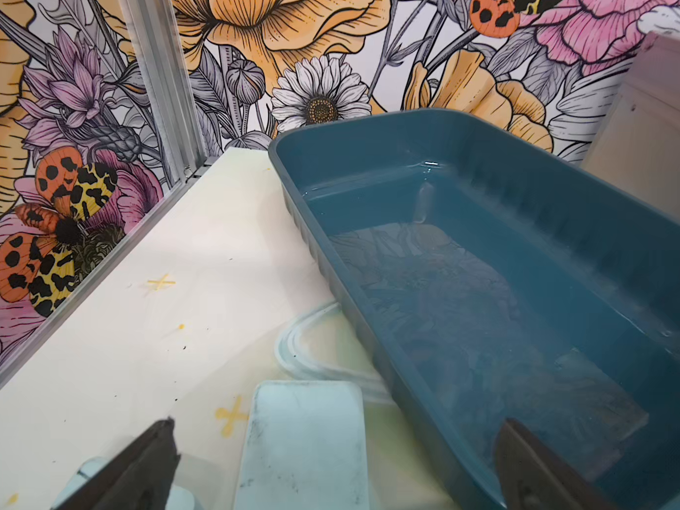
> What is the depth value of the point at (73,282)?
It's roughly 334 millimetres from the lens.
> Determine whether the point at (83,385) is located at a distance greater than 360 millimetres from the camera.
Nope
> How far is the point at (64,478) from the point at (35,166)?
Estimated: 240 millimetres.
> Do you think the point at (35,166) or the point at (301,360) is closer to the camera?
It looks like the point at (301,360) is nearer.
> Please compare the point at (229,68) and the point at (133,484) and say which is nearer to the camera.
The point at (133,484) is closer to the camera.
